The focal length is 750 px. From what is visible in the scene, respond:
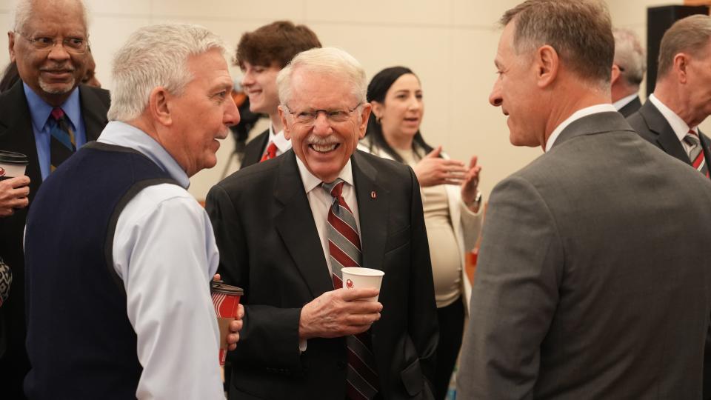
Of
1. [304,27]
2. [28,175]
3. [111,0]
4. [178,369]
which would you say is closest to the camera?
[178,369]

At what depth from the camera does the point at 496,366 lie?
148cm

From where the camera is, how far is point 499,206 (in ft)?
4.94

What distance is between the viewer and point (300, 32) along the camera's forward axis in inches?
129

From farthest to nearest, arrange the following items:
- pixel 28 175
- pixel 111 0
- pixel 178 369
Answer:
pixel 111 0, pixel 28 175, pixel 178 369

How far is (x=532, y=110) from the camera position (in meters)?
1.63

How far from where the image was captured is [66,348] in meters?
1.48

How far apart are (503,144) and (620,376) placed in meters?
5.19

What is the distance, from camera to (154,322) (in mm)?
1396

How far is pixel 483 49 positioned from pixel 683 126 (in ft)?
12.5

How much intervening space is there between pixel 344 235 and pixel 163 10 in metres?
4.24

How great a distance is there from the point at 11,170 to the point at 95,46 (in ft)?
12.5

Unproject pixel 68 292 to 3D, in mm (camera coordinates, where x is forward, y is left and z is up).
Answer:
(1472, 562, -182)

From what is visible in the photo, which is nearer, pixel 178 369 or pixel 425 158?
pixel 178 369

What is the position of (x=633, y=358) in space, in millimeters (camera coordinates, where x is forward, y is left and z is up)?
(1498, -555, -315)

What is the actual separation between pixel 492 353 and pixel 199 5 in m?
4.97

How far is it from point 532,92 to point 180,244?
806 mm

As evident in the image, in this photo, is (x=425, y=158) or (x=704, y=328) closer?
(x=704, y=328)

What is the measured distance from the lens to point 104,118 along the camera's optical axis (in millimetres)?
2770

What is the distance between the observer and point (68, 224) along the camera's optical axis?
1.47m

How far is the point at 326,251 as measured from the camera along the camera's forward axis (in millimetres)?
2143

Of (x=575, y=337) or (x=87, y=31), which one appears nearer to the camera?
(x=575, y=337)

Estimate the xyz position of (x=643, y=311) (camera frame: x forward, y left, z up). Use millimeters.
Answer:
(1493, -572, -222)
